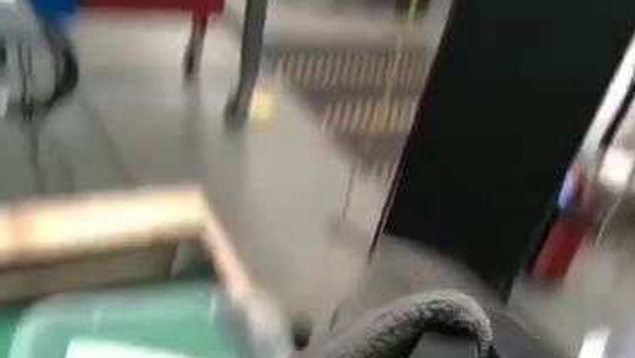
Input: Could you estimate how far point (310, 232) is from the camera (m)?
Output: Point (310, 232) lies at roughly 2.46 m from the camera.
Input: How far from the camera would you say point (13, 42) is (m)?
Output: From the lens, point (13, 42) is about 0.91 m away.
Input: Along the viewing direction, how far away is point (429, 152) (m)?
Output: Point (429, 152) is at a depth of 2.06 m.
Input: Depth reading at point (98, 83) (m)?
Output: In this image, the depth of point (98, 83) is roughly 3.12 m.
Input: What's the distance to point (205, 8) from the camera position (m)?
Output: Along the camera's viewing axis, point (205, 8) is 3.00 m out.
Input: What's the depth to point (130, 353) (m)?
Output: From the lens, point (130, 353) is about 0.48 m away.
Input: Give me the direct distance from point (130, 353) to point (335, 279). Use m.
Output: The segment joining point (130, 353) and point (335, 279) has a length of 1.81 m.
